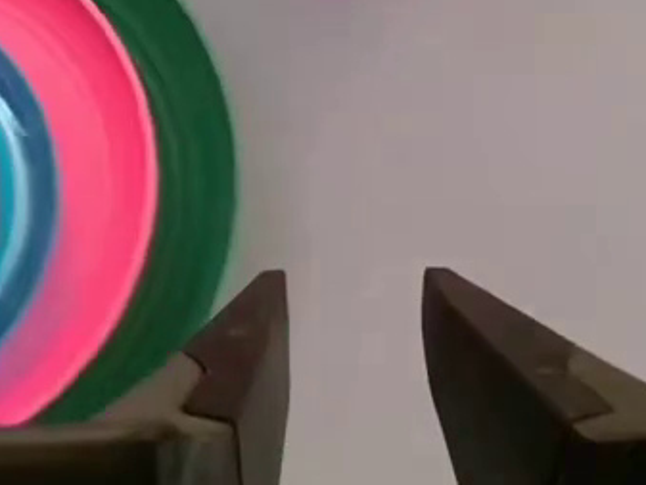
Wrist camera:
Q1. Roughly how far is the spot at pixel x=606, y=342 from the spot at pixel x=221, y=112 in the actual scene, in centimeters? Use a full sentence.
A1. The spot at pixel x=606, y=342 and the spot at pixel x=221, y=112 are 22.5cm apart.

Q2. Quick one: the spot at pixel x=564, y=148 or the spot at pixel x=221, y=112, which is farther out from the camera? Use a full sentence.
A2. Between the spot at pixel x=221, y=112 and the spot at pixel x=564, y=148, the more distant from the lens is the spot at pixel x=564, y=148.

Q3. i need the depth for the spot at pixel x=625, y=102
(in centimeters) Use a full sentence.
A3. In camera coordinates, the spot at pixel x=625, y=102 has a depth of 35.6cm.

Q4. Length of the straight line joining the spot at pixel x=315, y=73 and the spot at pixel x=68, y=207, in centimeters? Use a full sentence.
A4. As the crow flies, the spot at pixel x=315, y=73 to the spot at pixel x=68, y=207 is 13.6cm.

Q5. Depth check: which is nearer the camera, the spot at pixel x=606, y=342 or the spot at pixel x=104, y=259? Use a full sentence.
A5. Of the spot at pixel x=104, y=259 and the spot at pixel x=606, y=342, the one nearer the lens is the spot at pixel x=104, y=259.

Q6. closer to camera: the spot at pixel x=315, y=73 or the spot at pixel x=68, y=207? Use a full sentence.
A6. Comparing the spot at pixel x=315, y=73 with the spot at pixel x=68, y=207, the nearer to the camera is the spot at pixel x=68, y=207.

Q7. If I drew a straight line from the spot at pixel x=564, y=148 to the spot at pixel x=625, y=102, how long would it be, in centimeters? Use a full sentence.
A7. A straight line from the spot at pixel x=564, y=148 to the spot at pixel x=625, y=102 would be 5.3cm long.

